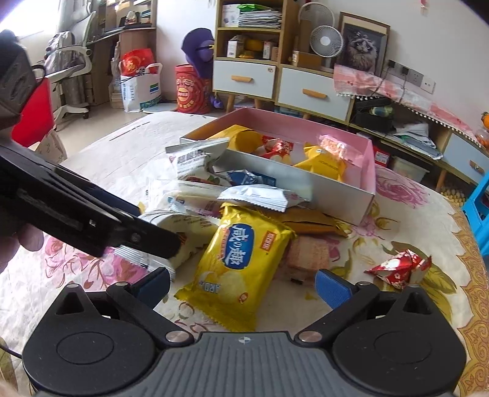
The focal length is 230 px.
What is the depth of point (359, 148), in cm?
35.3
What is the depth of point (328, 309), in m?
0.164
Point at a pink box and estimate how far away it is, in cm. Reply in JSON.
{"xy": [290, 180], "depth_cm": 24.4}
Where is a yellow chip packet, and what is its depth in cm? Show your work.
Location: (241, 253)
Endpoints: (211, 318), (265, 216)
Size in the image = √((265 − 211)² + (318 − 216)²) = 115 px
Real size ≈ 8.4 cm
Depth = focal length × real size / size in the image = 230 × 8.4 / 115 = 16.8 cm
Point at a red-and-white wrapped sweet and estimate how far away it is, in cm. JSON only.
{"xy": [397, 269], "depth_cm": 16.5}
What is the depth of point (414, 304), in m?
0.065
